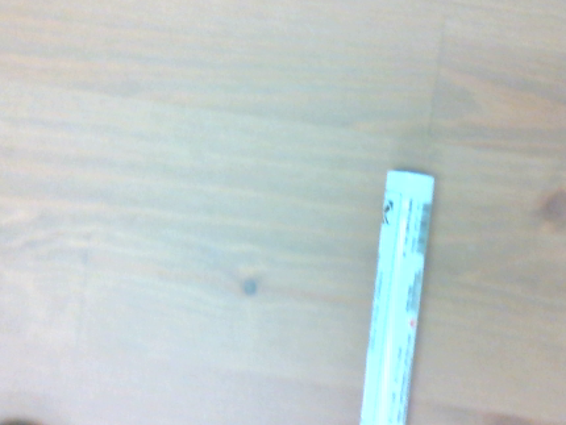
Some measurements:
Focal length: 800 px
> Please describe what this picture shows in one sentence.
The picture shows a slim, pale blue-white item with small printed markings lying on a light wooden surface with visible grain and knots.
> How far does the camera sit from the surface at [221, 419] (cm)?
about 29.4cm
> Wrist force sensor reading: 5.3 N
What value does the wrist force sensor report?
5.3 N
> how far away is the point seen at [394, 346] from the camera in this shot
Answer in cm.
about 27.4cm
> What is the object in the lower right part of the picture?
It is a long, narrow, pale blue-white object with small dark print on it.
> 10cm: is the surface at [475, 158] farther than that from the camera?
yes
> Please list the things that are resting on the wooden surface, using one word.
Tube
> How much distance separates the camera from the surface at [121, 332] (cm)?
about 29.5cm
